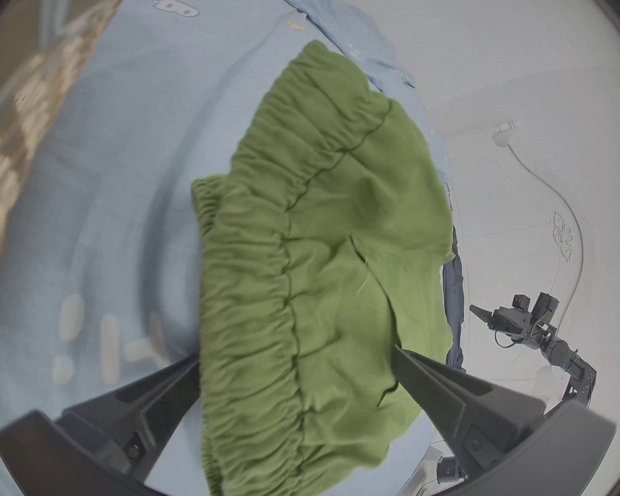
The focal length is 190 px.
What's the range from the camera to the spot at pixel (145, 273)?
2.4 inches
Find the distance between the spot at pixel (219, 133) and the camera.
3.7 inches
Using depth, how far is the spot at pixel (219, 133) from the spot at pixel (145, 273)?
3.3 inches
